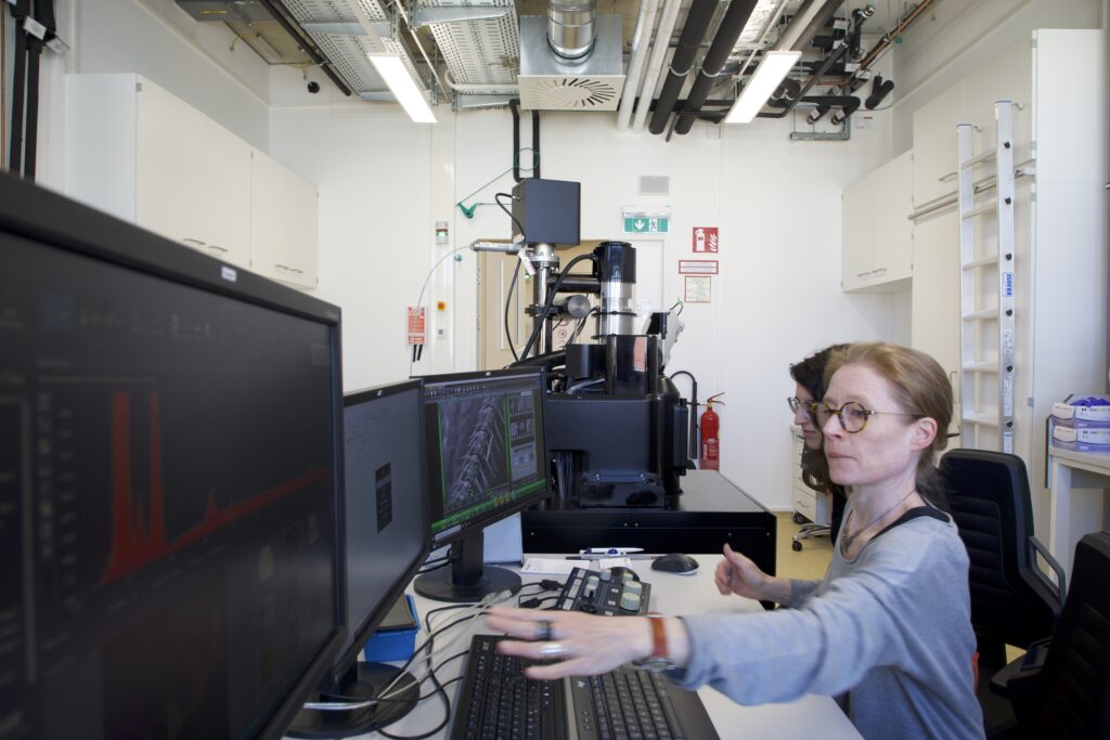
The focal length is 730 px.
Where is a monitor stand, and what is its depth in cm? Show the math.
Position in the image: (466, 574)
Endpoints: (413, 584), (516, 573)
Size in pixels = √((516 - 413)² + (584 - 573)²) = 104 px
Real size ≈ 24.1 cm
Distance = focal length · real size / size in pixels = 730 · 24.1 / 104 = 169.2 cm
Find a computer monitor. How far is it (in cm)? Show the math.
Position in the image: (479, 470)
Endpoints: (460, 599), (498, 371)
Size in pixels = √((498 - 460)² + (599 - 371)²) = 231 px
Real size ≈ 51.8 cm
Distance = focal length · real size / size in pixels = 730 · 51.8 / 231 = 163.7 cm
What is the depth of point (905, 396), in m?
1.360
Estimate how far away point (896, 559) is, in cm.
118.1
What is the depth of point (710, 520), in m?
2.008
